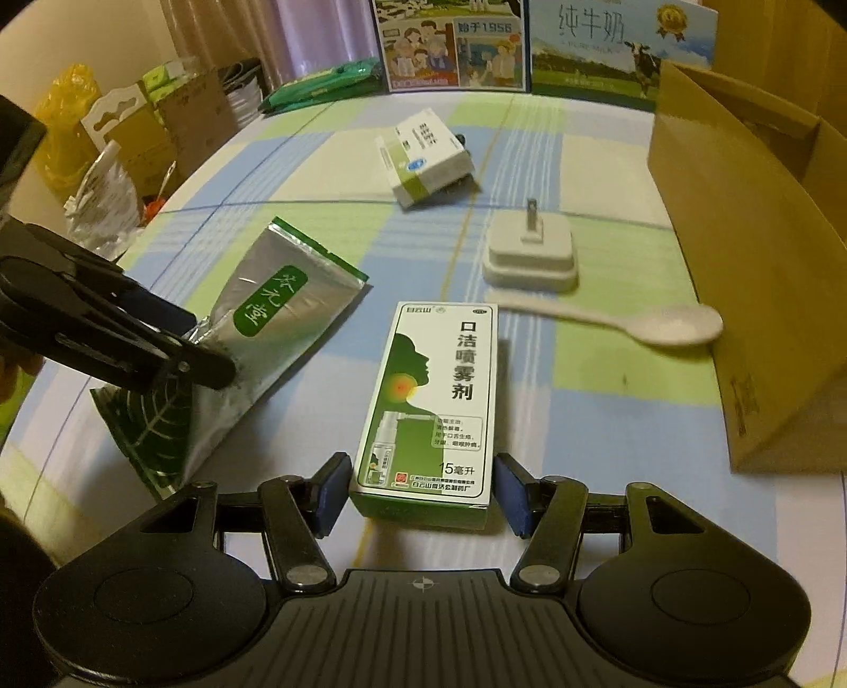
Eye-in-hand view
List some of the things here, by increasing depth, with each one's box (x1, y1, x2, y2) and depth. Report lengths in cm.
1. cartoon printed box: [350, 302, 498, 529], 13.7 cm
2. white spoon: [485, 289, 723, 347], 20.0 cm
3. small white box: [376, 108, 474, 209], 31.0 cm
4. cartoon printed box: [371, 0, 528, 92], 43.6 cm
5. green plastic packet: [259, 58, 384, 114], 51.2 cm
6. clear plastic bag: [65, 141, 141, 261], 82.0 cm
7. brown cardboard box: [106, 103, 177, 197], 86.4 cm
8. green plastic packet: [142, 64, 172, 94], 88.2 cm
9. brown cardboard box: [157, 71, 238, 178], 94.5 cm

